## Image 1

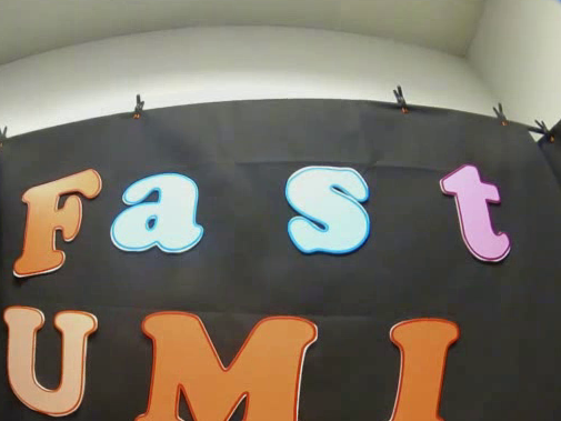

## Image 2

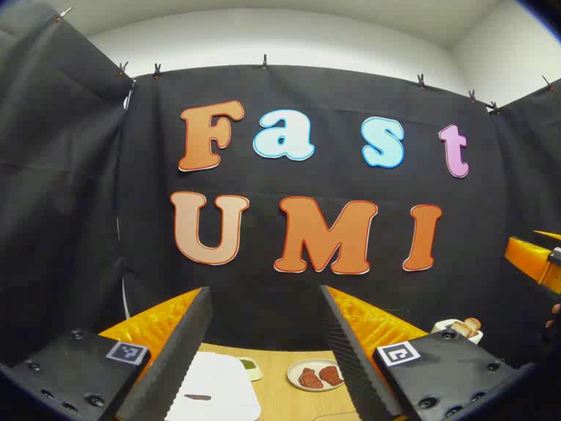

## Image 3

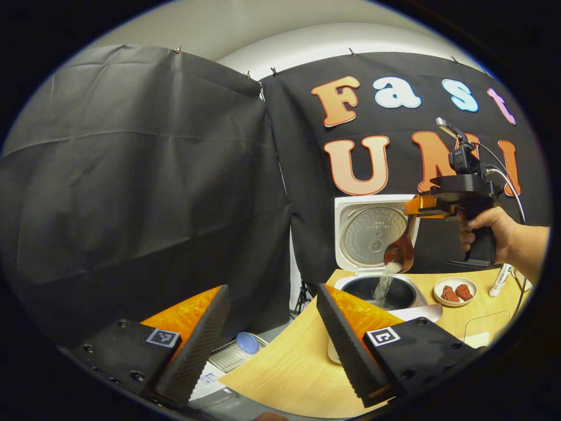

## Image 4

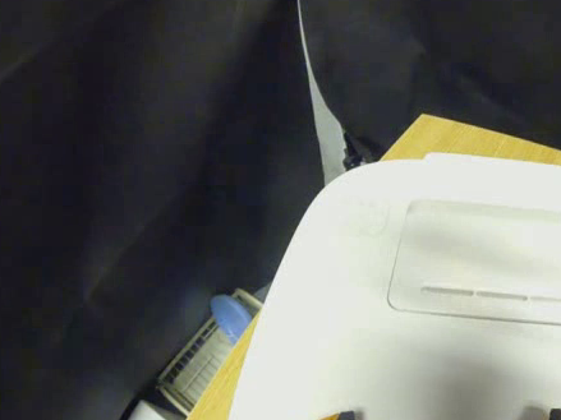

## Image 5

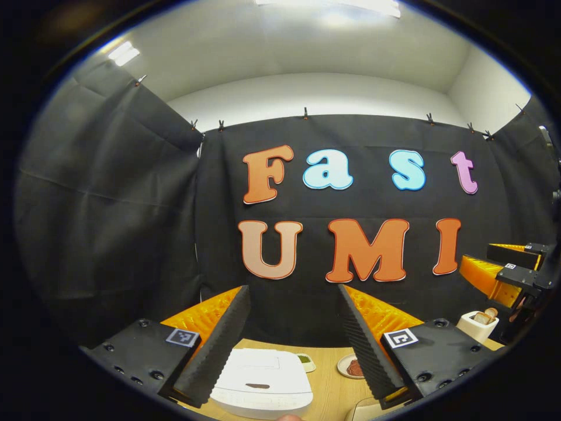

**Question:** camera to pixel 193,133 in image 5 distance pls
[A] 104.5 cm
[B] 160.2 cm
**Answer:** A

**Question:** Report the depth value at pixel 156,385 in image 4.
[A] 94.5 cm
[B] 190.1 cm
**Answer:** A

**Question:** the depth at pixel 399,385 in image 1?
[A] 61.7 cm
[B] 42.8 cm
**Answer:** A

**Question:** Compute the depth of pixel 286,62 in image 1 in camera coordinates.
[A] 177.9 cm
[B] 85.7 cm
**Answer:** A

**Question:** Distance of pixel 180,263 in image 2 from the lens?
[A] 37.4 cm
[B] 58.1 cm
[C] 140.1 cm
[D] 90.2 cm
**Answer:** D

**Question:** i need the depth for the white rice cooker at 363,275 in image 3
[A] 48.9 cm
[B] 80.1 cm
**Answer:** A

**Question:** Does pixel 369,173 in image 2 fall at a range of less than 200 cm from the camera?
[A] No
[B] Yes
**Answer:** B

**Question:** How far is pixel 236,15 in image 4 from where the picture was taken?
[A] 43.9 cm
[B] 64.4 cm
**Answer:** B

